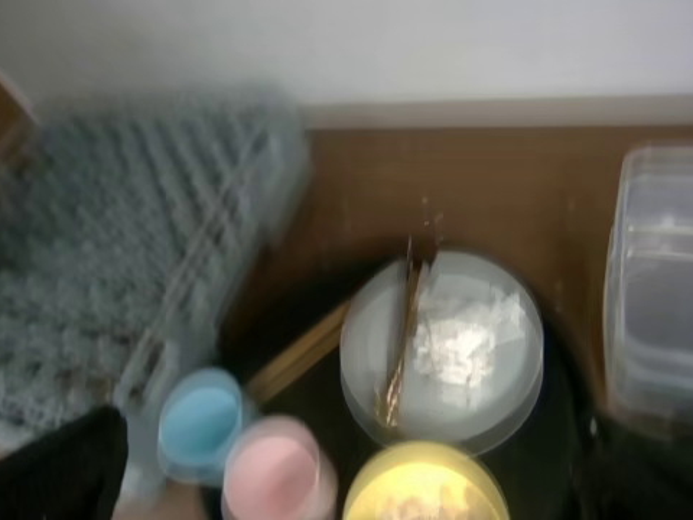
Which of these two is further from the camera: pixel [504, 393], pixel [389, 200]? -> Pixel [389, 200]
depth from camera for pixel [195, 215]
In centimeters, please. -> 58.5 cm
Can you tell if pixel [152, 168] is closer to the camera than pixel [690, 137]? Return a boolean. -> False
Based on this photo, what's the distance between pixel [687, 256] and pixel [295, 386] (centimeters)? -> 39.6 cm
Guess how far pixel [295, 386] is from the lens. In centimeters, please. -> 47.7 cm
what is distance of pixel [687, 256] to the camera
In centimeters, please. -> 43.3 cm
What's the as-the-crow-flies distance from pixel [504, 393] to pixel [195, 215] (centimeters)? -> 40.9 cm
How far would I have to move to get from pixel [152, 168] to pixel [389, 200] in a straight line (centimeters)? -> 34.7 cm
